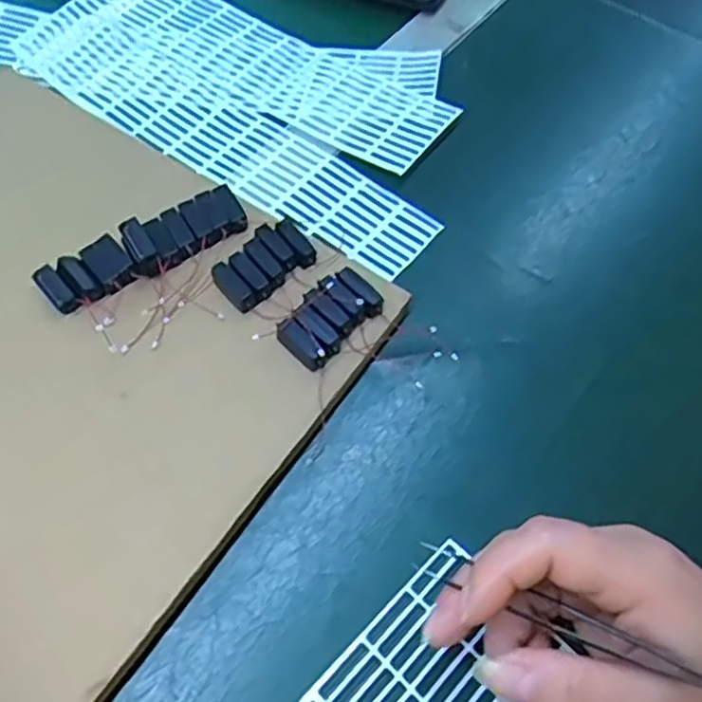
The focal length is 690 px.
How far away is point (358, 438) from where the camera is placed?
0.33 m

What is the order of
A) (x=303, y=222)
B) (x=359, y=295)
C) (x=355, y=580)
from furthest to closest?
(x=303, y=222) → (x=359, y=295) → (x=355, y=580)

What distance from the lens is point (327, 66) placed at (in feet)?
1.54

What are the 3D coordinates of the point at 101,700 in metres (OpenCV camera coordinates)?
(-0.098, 0.137, 0.270)

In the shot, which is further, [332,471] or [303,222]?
[303,222]

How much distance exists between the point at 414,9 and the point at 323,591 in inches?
16.17

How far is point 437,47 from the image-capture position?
1.552 feet

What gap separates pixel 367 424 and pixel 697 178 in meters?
0.27

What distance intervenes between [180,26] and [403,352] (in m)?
0.31

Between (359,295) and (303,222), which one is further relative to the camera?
(303,222)

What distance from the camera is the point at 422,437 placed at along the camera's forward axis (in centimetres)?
33.3

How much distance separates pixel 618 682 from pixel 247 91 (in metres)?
0.40

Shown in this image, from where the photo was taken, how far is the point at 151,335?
1.149 ft

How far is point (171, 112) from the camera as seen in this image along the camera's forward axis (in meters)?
0.45

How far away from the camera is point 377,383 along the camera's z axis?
350 millimetres

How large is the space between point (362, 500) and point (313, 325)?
0.284ft

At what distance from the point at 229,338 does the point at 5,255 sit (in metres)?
0.26

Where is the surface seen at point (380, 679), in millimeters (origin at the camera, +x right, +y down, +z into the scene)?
(12, 135, 283)

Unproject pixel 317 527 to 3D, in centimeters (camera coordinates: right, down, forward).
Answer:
(-1.5, 8.0, 31.2)

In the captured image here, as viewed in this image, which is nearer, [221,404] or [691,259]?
[221,404]

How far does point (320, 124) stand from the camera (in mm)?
441

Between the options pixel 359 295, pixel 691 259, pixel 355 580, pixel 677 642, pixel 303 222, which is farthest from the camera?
pixel 691 259

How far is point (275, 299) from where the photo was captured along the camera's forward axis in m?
0.35
